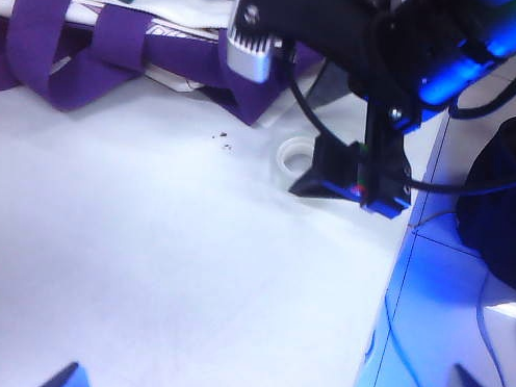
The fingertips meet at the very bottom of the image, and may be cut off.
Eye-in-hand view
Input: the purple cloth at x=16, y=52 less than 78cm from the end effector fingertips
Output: Yes.
